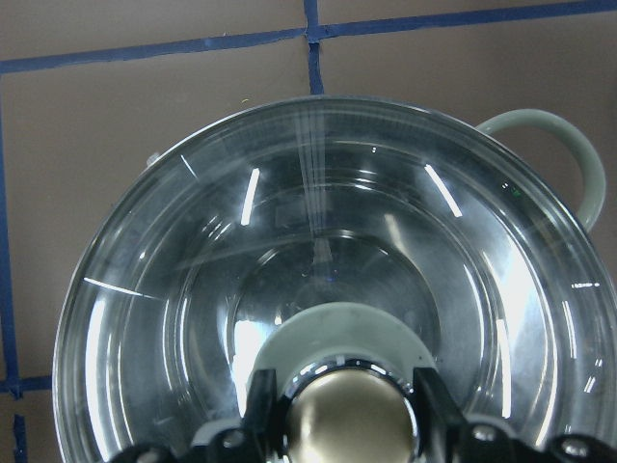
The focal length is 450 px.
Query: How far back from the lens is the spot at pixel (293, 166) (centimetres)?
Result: Approximately 22.6 centimetres.
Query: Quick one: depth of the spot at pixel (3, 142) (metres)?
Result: Approximately 0.331 metres.
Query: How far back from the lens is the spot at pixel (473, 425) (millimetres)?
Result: Approximately 114 millimetres.
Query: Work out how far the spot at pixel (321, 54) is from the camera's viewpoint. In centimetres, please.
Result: Approximately 33.0 centimetres.
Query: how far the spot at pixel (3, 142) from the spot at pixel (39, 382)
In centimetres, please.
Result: Approximately 17.9 centimetres.
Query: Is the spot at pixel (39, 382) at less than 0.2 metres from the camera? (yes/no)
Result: No.
